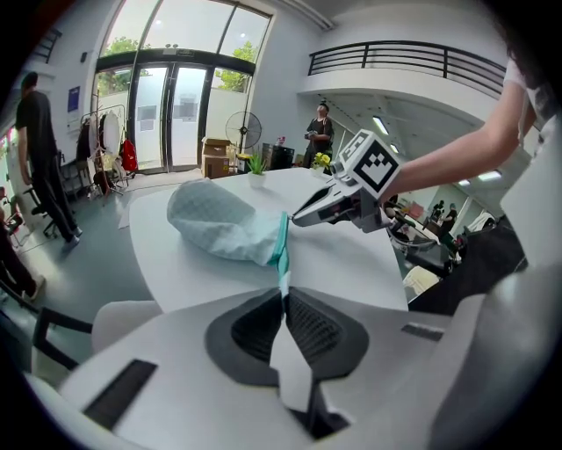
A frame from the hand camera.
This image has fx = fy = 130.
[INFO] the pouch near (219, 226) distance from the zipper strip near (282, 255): 0.094 m
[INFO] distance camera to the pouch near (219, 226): 0.174 m
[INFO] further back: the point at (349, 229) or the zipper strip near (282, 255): the point at (349, 229)
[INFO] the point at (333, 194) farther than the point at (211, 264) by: 0.048 m
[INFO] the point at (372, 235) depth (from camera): 0.327 m
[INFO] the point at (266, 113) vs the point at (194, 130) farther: the point at (266, 113)
